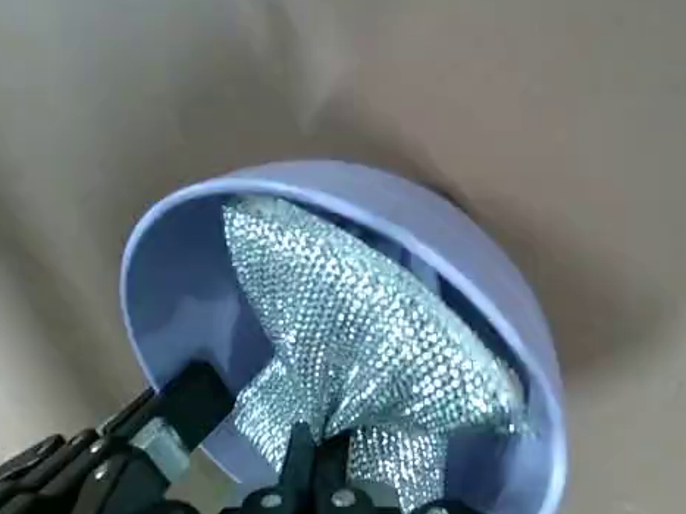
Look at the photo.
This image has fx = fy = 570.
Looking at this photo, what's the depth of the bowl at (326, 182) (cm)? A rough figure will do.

The bowl at (326, 182) is at a depth of 13 centimetres.

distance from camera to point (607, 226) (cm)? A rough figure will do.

Point (607, 226) appears at a camera distance of 16 centimetres.

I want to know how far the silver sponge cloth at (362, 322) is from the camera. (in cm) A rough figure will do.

The estimated depth of the silver sponge cloth at (362, 322) from the camera is 14 centimetres.

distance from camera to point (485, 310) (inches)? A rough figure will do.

From the lens, point (485, 310) is about 5 inches away.

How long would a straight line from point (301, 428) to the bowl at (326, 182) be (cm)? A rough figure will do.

As the crow flies, point (301, 428) to the bowl at (326, 182) is 6 centimetres.

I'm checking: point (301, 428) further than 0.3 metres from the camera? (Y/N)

N.

